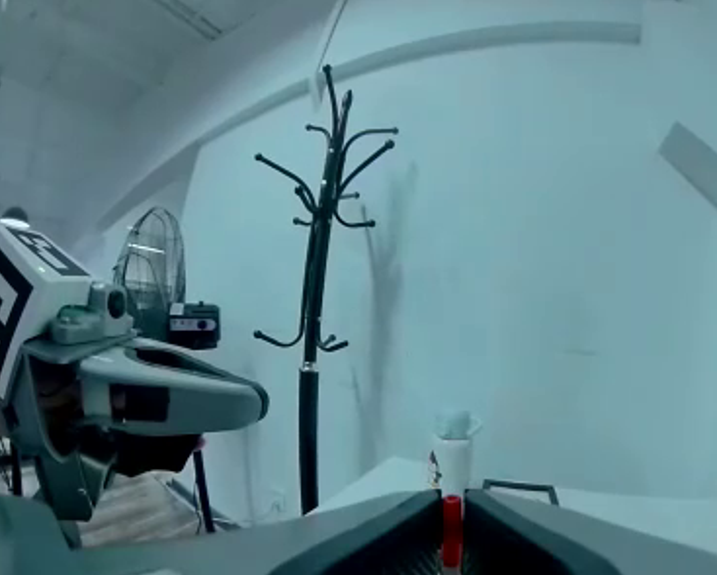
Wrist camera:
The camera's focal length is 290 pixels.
Question: Farther one, pixel x=649, y=204 or pixel x=366, y=439?
Answer: Pixel x=366, y=439

Question: How far from the camera would you say pixel x=487, y=280 is?
Answer: 70.7 cm

Question: Does pixel x=311, y=341 lie farther from the camera than pixel x=221, y=321? (Y/N)
Answer: N

Question: Where along the depth axis is pixel x=473, y=157, counting from the camera?
Answer: 80.3 cm

Question: Say the depth of pixel x=489, y=292.
Answer: 69.8 cm

